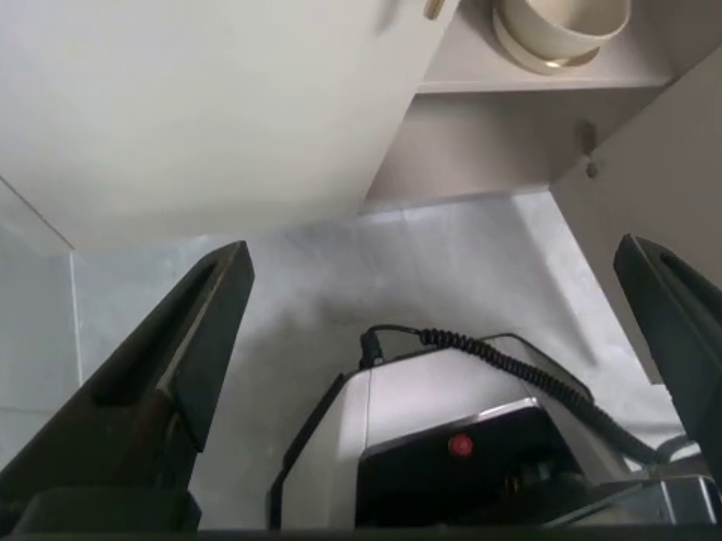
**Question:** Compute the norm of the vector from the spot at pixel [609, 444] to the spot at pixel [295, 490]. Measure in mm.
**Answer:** Roughly 422 millimetres

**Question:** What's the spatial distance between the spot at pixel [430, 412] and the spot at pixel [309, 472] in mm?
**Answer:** Roughly 157 millimetres

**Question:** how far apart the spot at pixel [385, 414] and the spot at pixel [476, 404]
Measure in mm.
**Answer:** Roughly 116 millimetres

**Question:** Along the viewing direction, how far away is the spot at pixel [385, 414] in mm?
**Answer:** Roughly 578 millimetres

